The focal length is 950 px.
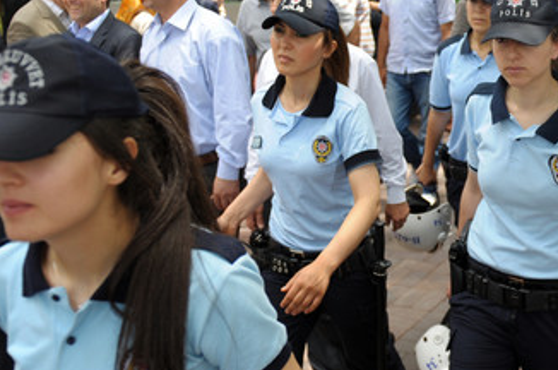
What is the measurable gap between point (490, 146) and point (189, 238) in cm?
167

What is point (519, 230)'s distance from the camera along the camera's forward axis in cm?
312

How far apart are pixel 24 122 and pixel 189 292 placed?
411mm

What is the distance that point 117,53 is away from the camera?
5646 mm

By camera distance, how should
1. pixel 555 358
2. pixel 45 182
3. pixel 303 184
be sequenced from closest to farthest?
pixel 45 182 → pixel 555 358 → pixel 303 184

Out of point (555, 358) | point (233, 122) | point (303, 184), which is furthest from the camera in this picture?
point (233, 122)

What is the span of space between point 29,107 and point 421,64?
664 cm

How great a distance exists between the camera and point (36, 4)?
6897mm

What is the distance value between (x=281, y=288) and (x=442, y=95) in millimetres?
2009

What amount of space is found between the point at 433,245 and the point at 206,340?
10.1 ft

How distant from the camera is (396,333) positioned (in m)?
5.50

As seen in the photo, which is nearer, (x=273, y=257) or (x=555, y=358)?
(x=555, y=358)

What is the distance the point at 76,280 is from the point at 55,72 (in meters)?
0.40

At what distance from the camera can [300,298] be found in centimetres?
318

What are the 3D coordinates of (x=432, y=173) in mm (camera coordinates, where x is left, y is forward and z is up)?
(-856, 5292, 63)

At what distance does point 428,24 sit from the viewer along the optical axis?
8039 millimetres

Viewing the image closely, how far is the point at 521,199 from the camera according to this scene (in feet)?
10.0

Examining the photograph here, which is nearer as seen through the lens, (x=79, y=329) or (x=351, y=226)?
(x=79, y=329)

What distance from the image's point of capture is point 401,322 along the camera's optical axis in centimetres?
564

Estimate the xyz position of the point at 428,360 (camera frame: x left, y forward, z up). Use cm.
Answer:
(-61, 383, -71)

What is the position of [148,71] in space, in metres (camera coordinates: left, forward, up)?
(0.27, 2.03, 0.24)

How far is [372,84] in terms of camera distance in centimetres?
421
